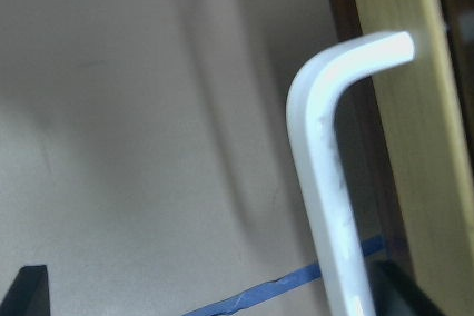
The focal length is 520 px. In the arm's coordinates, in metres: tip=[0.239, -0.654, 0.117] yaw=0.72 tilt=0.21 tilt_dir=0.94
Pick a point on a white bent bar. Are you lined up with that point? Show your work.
White bent bar: pixel (322, 80)
Spot straight below the gripper: (142, 180)
Error right in the image ≈ 0.025 m
Error up in the image ≈ 0.060 m
Image right, in the arm's axes = (cos(yaw), sin(yaw)) = (cos(0.72), sin(0.72)) = (0.752, 0.659)
Image up, in the arm's axes = (-sin(yaw), cos(yaw)) = (-0.659, 0.752)
Move = error right · image right + error up · image up = 0.025 · (0.752, 0.659) + 0.060 · (-0.659, 0.752) = (-0.021, 0.062) m
New position = tip + move = (0.239, -0.654) + (-0.021, 0.062) = (0.218, -0.592) m
Distance to move = √((-0.021)² + 0.062²) = 0.065 m
Lined up (within 0.02 m)? 0.065 ≥ 0.02, so no
